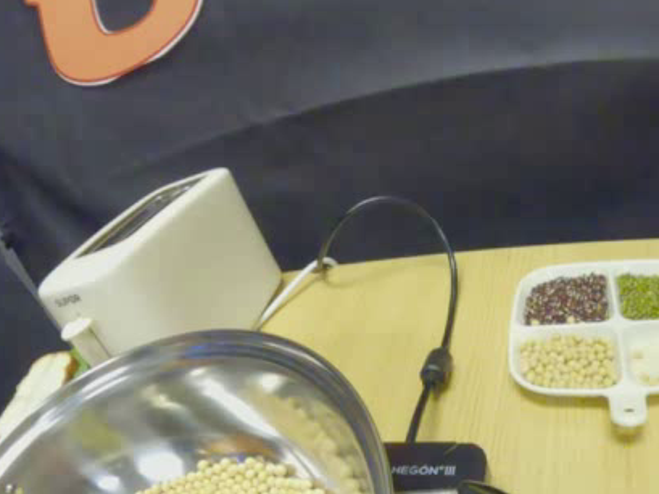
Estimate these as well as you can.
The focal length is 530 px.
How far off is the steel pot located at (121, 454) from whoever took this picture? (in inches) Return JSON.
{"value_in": 10.2}
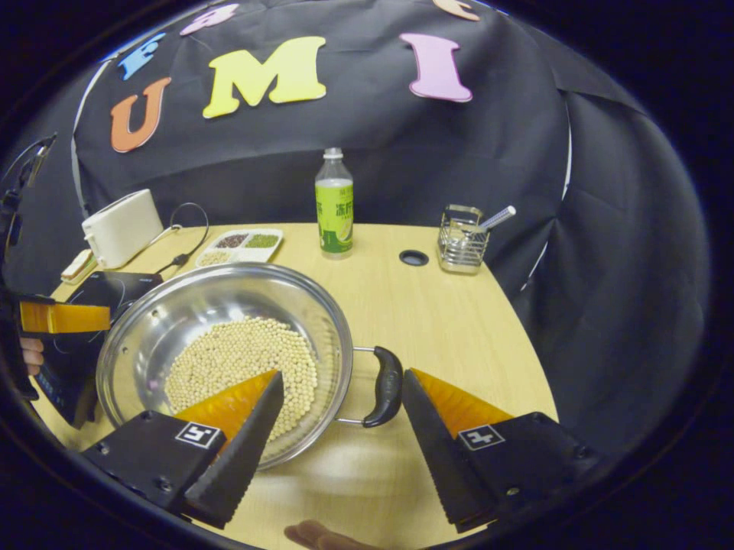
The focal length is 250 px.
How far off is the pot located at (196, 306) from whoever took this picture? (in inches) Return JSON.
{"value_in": 10.0}
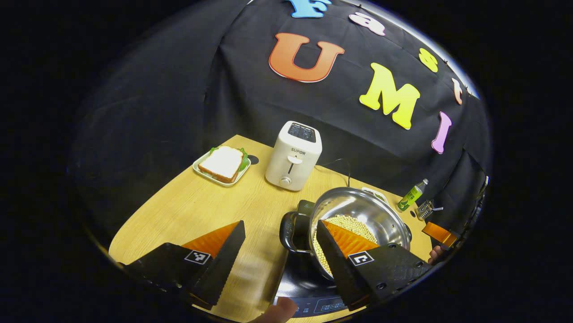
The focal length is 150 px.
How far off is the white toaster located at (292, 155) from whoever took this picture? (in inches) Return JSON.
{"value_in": 13.3}
